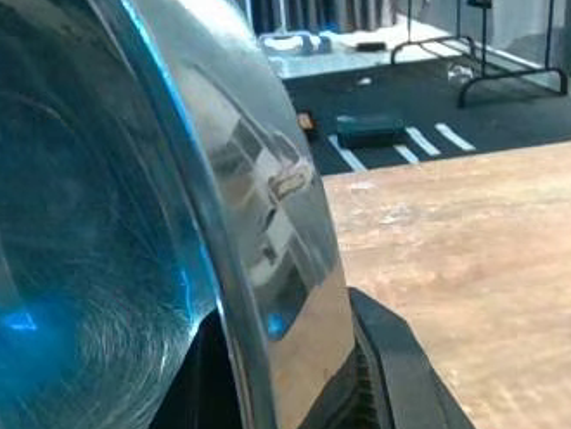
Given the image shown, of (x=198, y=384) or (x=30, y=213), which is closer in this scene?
(x=198, y=384)

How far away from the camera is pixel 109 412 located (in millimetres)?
119

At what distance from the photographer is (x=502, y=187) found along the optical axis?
635 mm

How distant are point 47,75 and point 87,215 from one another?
0.023m

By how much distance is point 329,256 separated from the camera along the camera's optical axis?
0.075 m

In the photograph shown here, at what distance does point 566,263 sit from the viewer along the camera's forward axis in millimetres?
499

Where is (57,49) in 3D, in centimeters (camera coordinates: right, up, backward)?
(-3.3, 2.4, -9.9)

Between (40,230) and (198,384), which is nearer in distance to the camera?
(198,384)

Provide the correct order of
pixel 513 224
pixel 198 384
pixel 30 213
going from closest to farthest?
pixel 198 384
pixel 30 213
pixel 513 224

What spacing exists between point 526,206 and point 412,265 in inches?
5.53

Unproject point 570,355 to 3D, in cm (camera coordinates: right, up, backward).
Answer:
(15.4, -7.7, -40.0)

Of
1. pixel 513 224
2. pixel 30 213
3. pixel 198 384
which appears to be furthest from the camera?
pixel 513 224

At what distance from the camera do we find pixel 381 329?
8.5 cm

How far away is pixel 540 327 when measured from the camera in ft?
1.407

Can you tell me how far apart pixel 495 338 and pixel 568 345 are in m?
0.038

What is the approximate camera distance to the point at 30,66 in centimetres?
10.4

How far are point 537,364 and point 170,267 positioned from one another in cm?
33.5

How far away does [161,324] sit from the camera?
11.0 cm

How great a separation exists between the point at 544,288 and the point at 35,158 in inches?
16.50

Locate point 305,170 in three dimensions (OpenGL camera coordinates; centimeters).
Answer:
(0.2, 0.5, -7.4)

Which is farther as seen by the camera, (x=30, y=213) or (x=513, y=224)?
(x=513, y=224)

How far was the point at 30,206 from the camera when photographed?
0.374 ft
